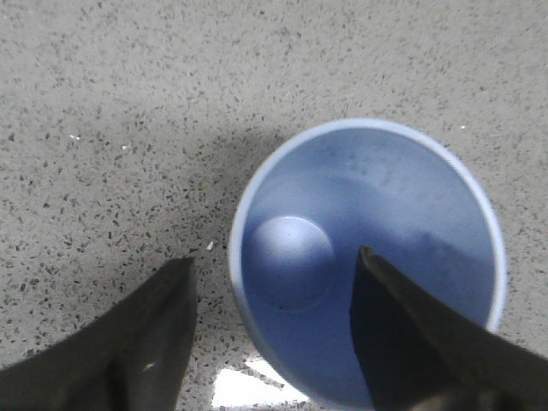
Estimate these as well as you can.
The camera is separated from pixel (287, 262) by 212 mm.
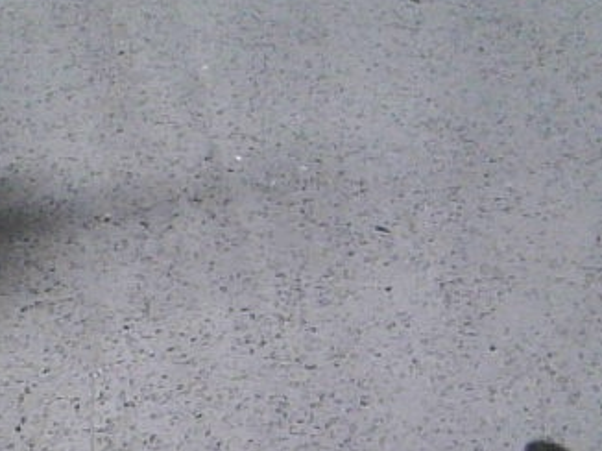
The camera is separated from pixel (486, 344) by 351 mm.
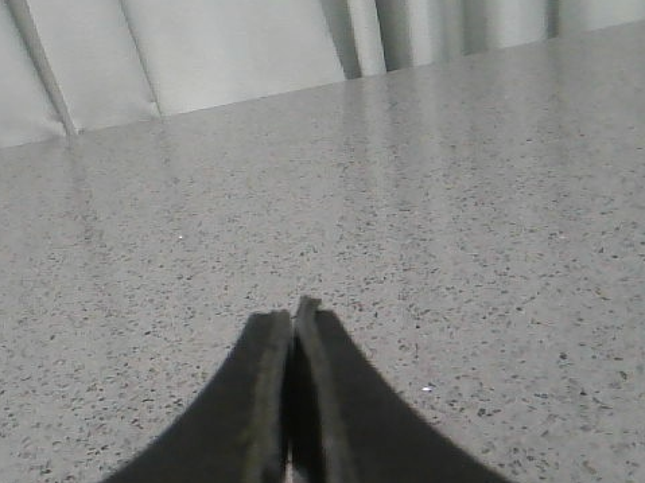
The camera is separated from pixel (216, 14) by 634 mm.
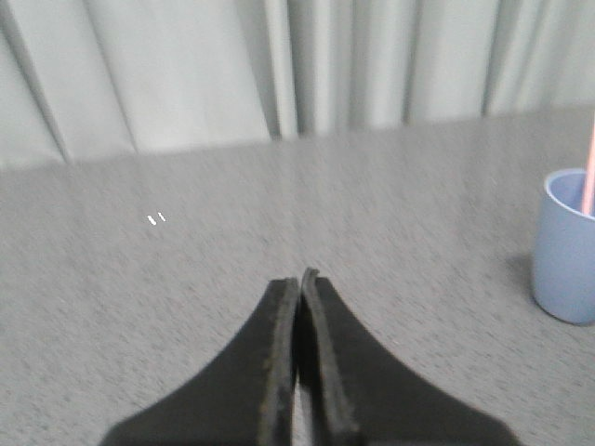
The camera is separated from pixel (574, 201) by 375 mm.
